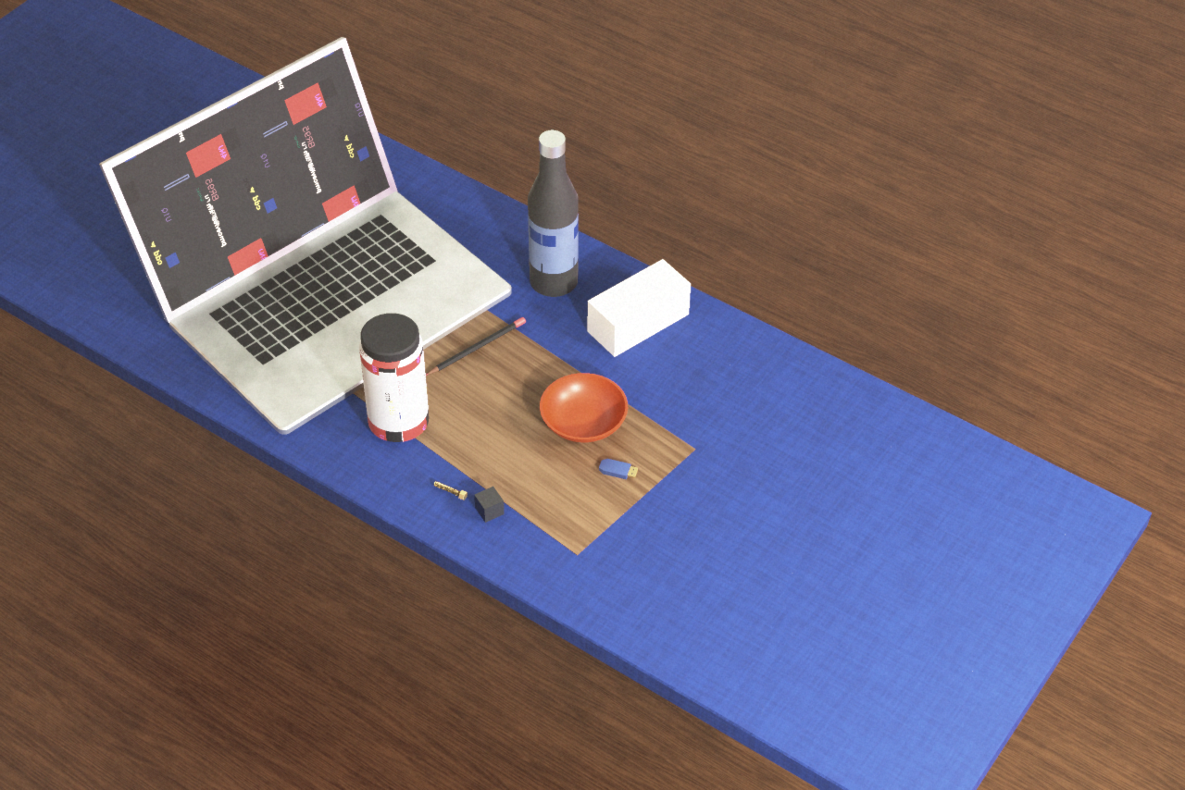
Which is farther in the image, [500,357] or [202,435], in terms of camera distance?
[202,435]

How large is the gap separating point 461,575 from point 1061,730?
1000mm

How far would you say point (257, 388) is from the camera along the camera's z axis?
7.638 feet

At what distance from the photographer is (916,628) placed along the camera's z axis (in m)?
2.12

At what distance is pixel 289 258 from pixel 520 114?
3.921 feet

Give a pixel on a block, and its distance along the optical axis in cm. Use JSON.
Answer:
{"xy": [638, 307], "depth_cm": 236.1}

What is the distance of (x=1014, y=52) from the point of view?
3.71 metres

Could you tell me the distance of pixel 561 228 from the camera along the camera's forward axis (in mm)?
2361

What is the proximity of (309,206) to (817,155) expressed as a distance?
51.17 inches

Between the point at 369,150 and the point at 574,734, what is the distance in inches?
33.40

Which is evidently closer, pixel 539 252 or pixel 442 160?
pixel 539 252

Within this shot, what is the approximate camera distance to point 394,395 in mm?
2221

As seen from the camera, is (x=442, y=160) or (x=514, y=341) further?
(x=442, y=160)

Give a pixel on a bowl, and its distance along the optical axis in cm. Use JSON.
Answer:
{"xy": [583, 407], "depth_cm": 232.1}

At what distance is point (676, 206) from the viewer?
3431mm

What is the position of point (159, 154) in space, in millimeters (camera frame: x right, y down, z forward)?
(-508, -283, 2330)

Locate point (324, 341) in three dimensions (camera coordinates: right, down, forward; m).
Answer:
(-0.321, -0.064, 2.377)

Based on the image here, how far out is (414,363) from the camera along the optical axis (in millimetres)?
2199

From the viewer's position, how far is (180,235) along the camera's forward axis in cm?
237.6
